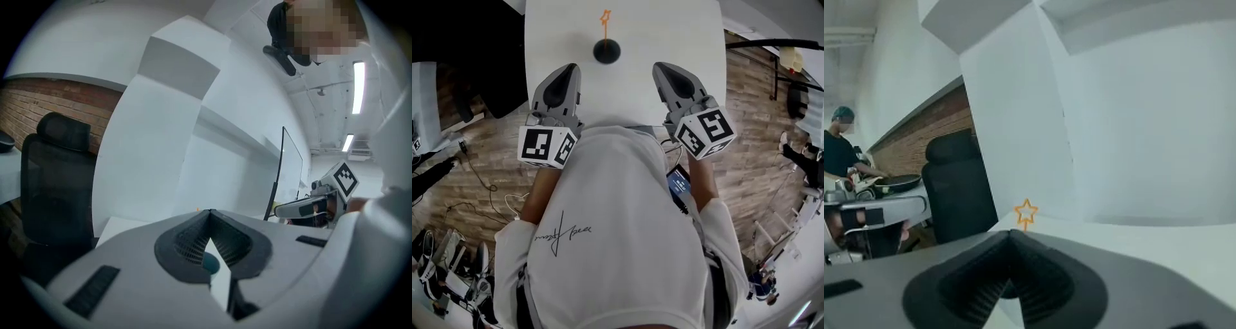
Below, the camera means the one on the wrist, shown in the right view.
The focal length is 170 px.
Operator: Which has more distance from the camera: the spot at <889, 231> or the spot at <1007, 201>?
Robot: spot at <1007, 201>
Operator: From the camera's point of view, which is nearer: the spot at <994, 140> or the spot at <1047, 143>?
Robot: spot at <1047, 143>
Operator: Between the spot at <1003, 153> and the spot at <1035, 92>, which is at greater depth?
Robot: spot at <1003, 153>
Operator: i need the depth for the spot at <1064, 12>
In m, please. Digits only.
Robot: 0.461
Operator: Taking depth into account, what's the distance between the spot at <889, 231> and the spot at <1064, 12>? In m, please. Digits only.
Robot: 0.756
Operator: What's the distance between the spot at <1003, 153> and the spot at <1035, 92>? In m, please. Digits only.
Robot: 0.256
